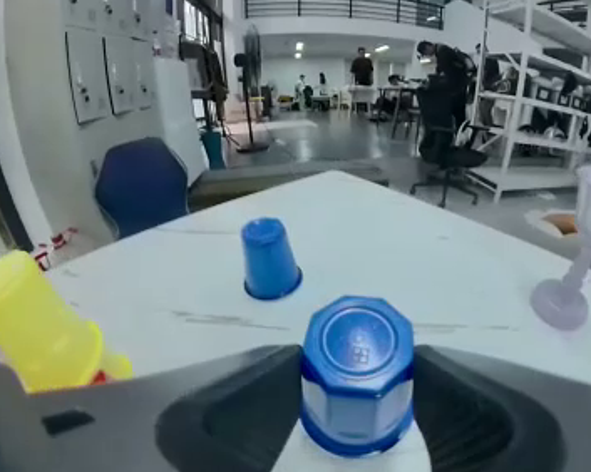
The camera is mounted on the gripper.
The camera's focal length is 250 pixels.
Point (285,210) lies at roughly 0.5 metres from the camera.
Along the camera's viewing axis, point (196,64) is 2.8 metres out.
The camera is separated from point (421,184) by 2.3 metres.
Of point (543,200) and the blue cup located at (359,374), the one in front from the camera's view is the blue cup located at (359,374).
From the lens, point (488,194) is about 2.1 metres away.
Measured point to point, point (196,64) and the blue cup located at (359,374) are 3.7 metres apart.
Point (467,159) and point (481,174) differ in depth, and the closer of them is point (467,159).
Point (488,194) and point (543,200) sit about 0.7 metres from each other.
